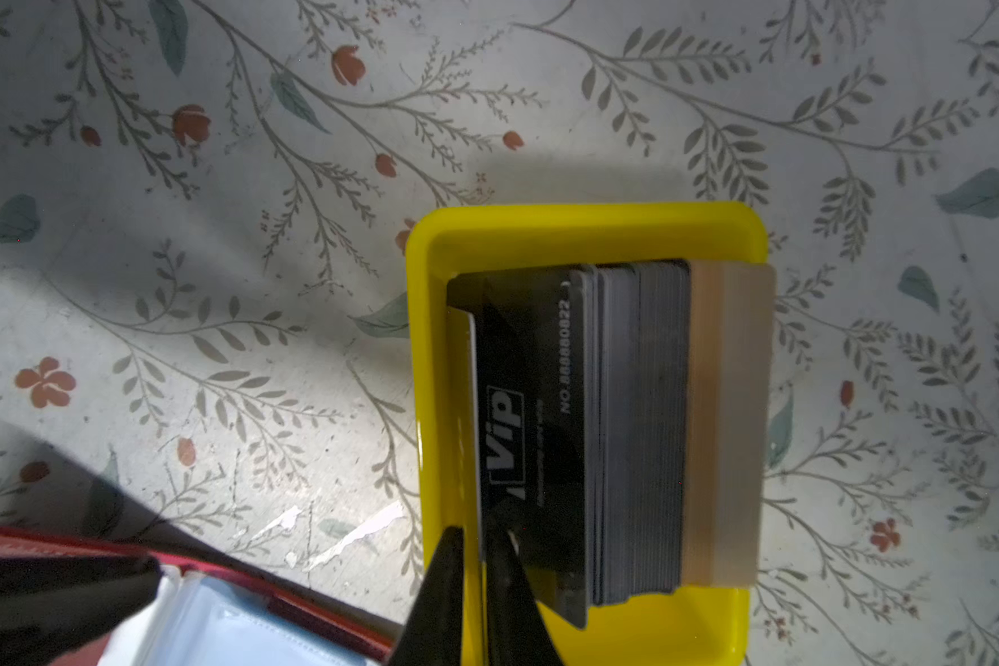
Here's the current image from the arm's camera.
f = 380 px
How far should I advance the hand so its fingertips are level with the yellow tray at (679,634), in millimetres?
8 millimetres

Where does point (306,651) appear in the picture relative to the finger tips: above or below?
Below

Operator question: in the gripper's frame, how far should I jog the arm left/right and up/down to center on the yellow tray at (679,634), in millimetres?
Right: 64 millimetres / down: 49 millimetres

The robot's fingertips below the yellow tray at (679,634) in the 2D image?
No

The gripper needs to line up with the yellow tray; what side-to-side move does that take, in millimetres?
Right: 64 millimetres

